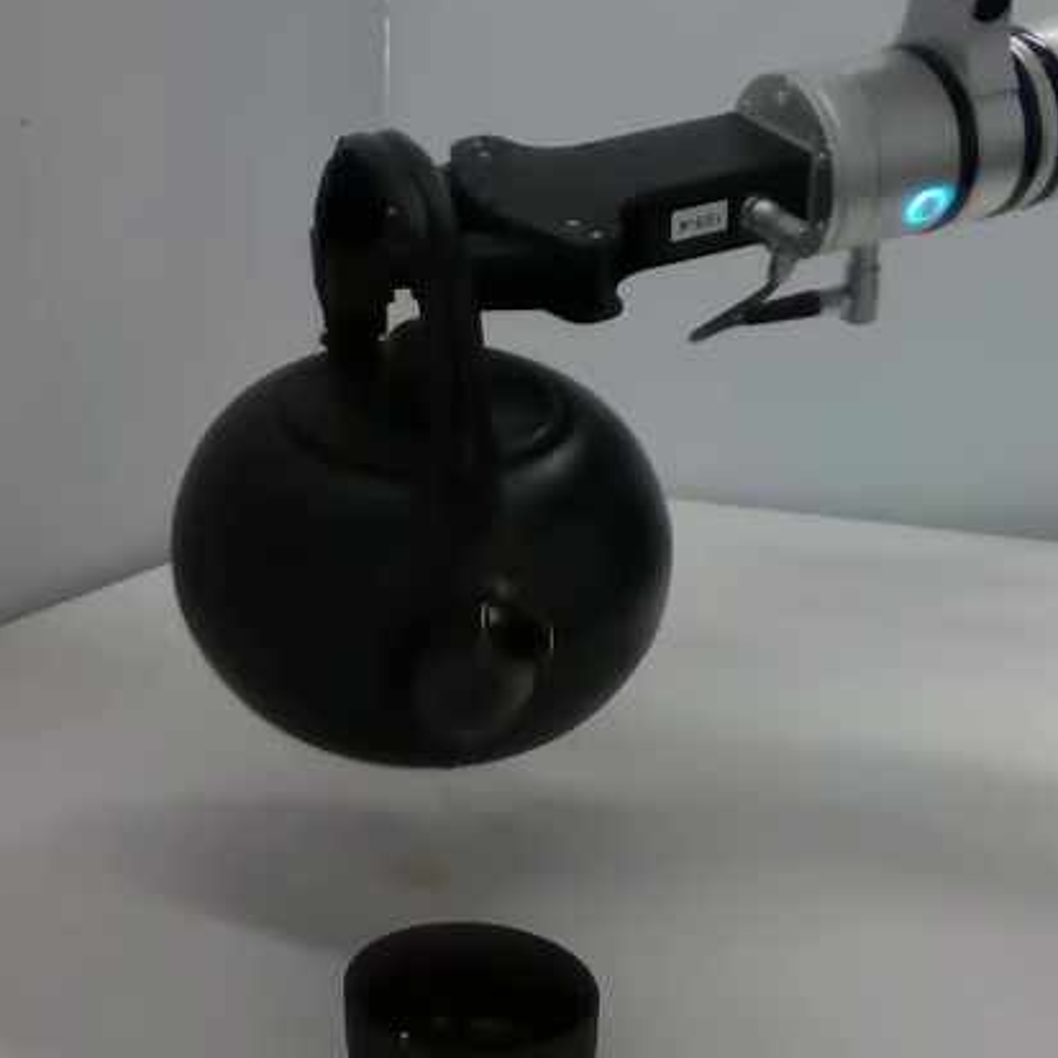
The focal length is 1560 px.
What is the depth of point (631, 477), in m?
0.376
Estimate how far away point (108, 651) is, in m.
0.622
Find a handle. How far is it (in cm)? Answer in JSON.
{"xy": [452, 306], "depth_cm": 34.2}
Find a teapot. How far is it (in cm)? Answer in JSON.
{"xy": [418, 562], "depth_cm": 34.9}
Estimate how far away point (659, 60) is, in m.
0.835
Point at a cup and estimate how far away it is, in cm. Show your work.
Pixel: (472, 1013)
Edge pixels: (344, 990), (598, 990)
Apparent size = 598 − 344 = 254 px
Physical size ≈ 5.1 cm
Distance from the camera = focal length × physical size ÷ apparent size = 1560 × 5.1 ÷ 254 = 31.3 cm
